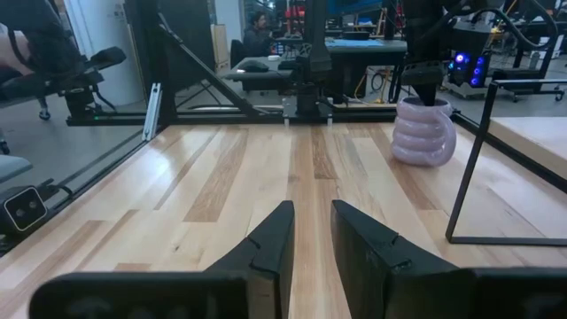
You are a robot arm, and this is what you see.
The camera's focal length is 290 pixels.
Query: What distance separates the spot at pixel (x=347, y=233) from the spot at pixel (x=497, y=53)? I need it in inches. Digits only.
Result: 223.5
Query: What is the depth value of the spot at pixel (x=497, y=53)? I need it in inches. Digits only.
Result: 173.7
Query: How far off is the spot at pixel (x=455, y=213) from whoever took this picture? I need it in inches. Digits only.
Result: 12.4
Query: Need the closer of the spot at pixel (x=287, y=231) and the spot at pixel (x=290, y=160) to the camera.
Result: spot at pixel (x=287, y=231)
